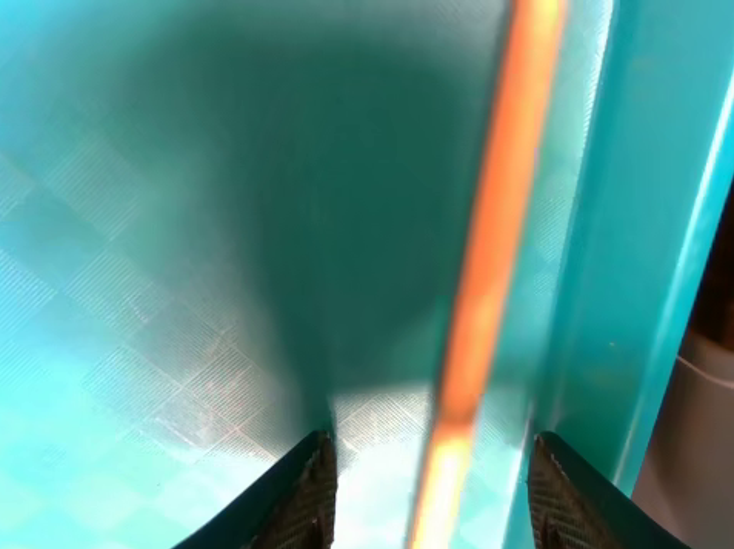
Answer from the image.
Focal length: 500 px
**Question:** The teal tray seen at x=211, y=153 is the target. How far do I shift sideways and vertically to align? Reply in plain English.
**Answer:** Lining the jaws up with the teal tray requires a translation of 1.3 inches left and 2.2 inches up.

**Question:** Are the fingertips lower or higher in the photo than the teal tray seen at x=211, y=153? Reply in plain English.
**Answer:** The fingertips are lower in the photo.

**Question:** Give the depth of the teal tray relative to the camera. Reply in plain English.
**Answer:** The distance between the lens and the teal tray is 3.0 inches.

